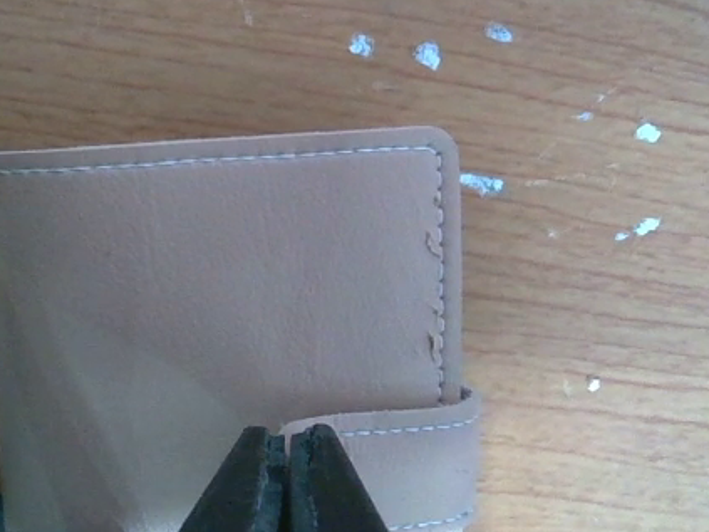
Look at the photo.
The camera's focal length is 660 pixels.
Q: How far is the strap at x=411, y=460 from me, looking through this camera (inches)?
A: 4 in
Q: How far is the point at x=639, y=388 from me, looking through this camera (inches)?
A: 5 in
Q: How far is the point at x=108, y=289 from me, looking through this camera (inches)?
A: 4 in
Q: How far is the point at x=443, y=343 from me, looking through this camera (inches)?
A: 4 in
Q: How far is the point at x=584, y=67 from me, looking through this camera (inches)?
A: 5 in
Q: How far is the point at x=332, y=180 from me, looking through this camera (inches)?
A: 4 in
